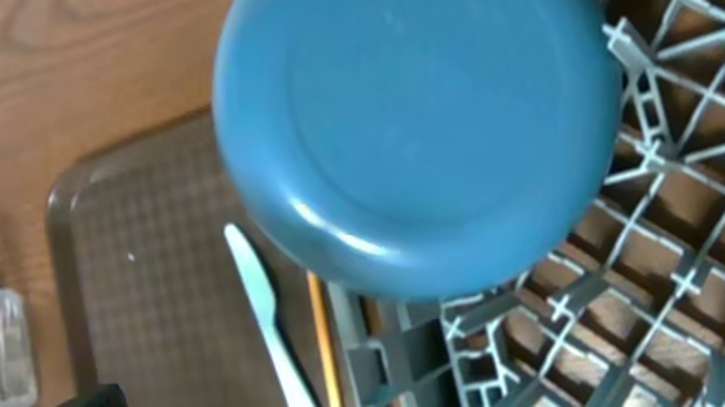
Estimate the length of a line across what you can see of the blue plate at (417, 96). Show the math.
Physical size ≈ 17.6 cm
Opposite edges: (215, 93), (618, 93)
Size in the image = 618 - 215 = 403 px
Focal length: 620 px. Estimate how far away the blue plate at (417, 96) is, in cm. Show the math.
Depth = focal length * physical size / size in the image = 620 * 17.6 / 403 = 27.1 cm
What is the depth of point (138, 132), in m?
0.50
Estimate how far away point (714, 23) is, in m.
0.31
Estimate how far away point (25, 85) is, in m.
0.56
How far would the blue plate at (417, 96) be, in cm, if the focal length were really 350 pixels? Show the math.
Depth = focal length * physical size / size in the image = 350 * 17.6 / 403 = 15.3 cm
